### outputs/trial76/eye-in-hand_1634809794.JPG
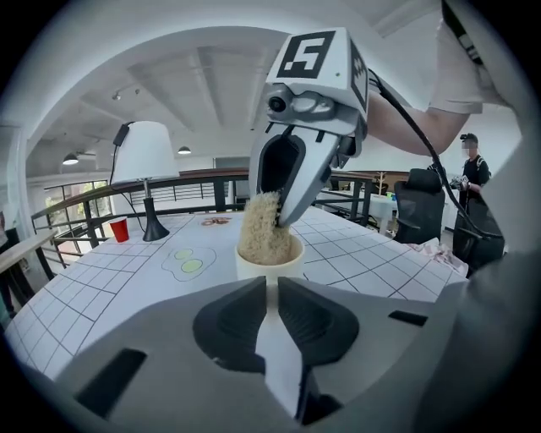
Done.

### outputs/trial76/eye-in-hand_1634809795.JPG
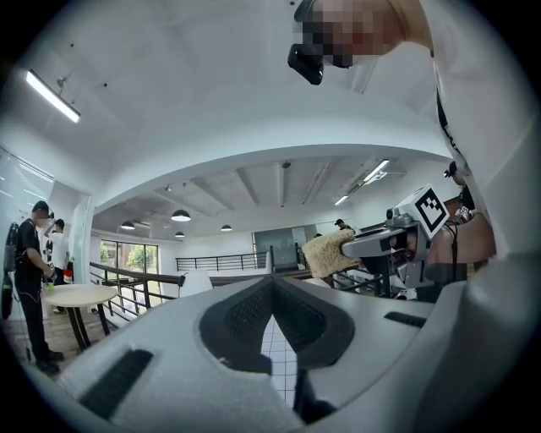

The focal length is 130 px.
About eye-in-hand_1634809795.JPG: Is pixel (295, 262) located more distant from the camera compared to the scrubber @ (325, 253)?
yes
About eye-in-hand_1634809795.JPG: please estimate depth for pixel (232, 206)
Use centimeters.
Roughly 612.6 cm.
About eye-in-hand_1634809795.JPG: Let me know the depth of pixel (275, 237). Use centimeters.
Roughly 656.6 cm from the viewpoint.
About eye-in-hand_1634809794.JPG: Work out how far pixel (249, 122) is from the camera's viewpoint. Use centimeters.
Approximately 450.4 cm.
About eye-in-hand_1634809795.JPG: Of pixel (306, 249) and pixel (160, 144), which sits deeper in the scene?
It's pixel (160, 144).
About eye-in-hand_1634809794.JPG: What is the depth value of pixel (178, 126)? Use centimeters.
382.2 cm, roughly.
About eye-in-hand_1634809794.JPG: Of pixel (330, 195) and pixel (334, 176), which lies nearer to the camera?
Pixel (334, 176) is nearer the lens.
